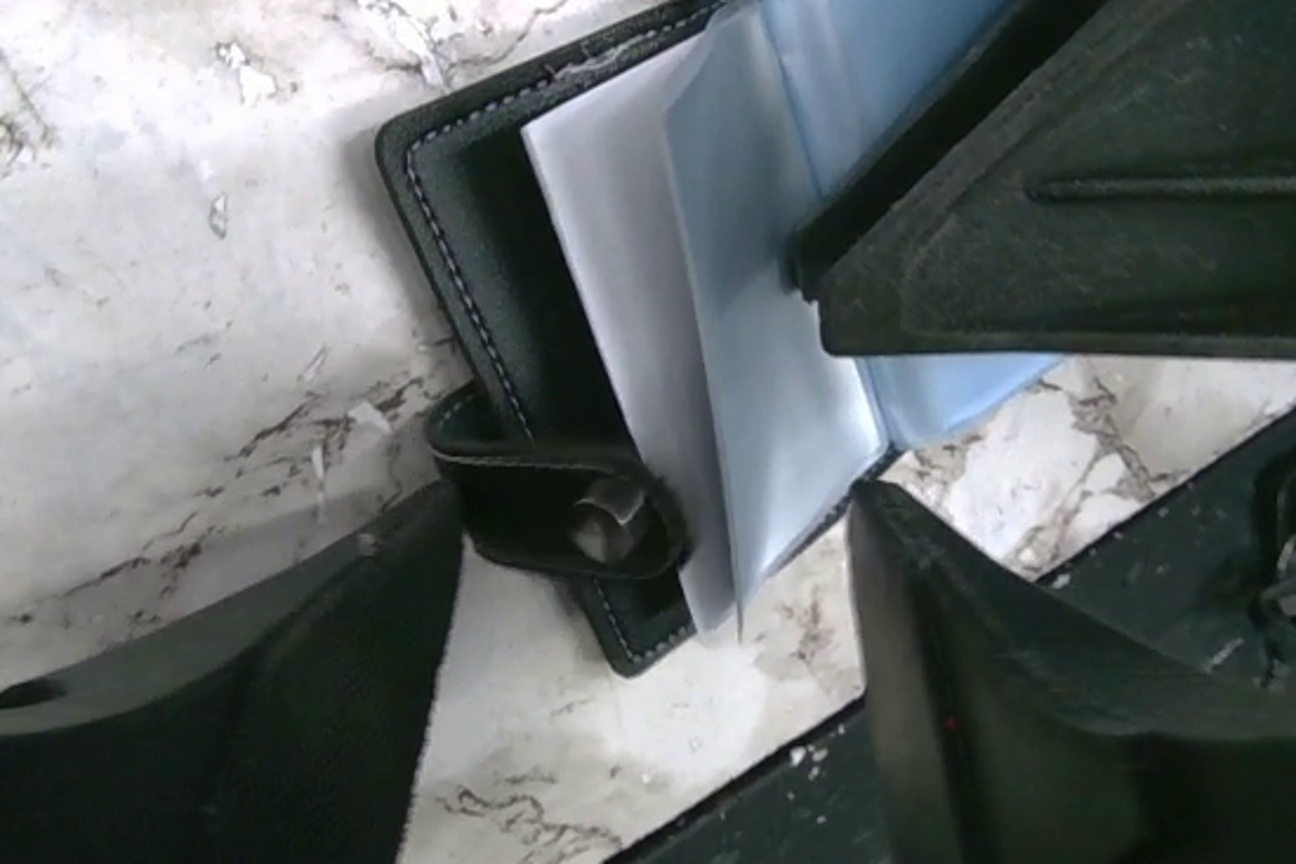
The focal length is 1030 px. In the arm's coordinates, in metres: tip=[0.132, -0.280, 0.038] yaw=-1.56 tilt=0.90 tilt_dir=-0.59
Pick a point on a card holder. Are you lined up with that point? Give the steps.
Card holder: pixel (573, 514)
Going straight down, the gripper lands at: (654, 502)
Error right in the picture ~ -0.015 m
Error up in the picture ~ 0.002 m
Picture right, in the arm's axes = (cos(yaw), sin(yaw)) = (cos(-1.56), sin(-1.56)) = (0.011, -1.000)
Picture up, in the arm's axes = (-sin(yaw), cos(yaw)) = (1.000, 0.011)
Move = error right * picture right + error up * picture up = -0.015 * (0.011, -1.000) + 0.002 * (1.000, 0.011) = (0.002, 0.015) m
Goal = tip + move = (0.132, -0.280) + (0.002, 0.015) = (0.134, -0.265) m
Distance to move = sqrt(0.002**2 + 0.015**2) = 0.015 m
Lined up (within 0.02 m)? 0.015 < 0.02, so yes
